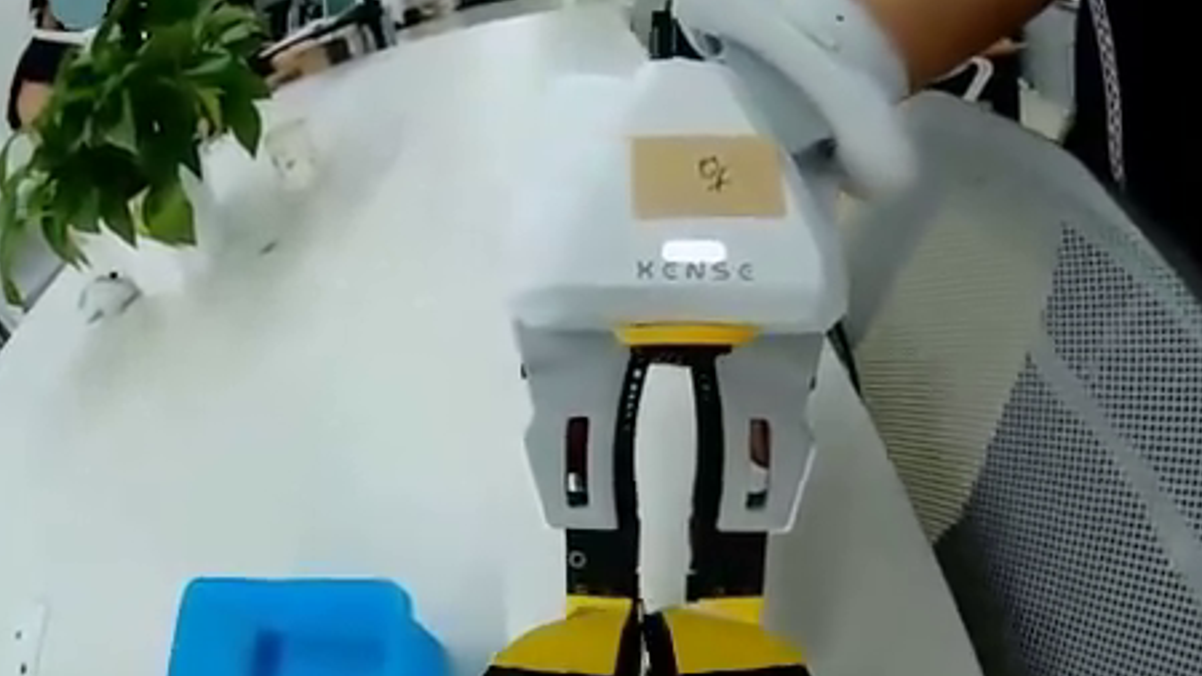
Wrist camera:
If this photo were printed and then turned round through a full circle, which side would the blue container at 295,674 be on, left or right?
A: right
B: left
B
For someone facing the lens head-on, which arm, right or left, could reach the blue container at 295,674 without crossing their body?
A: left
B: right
B
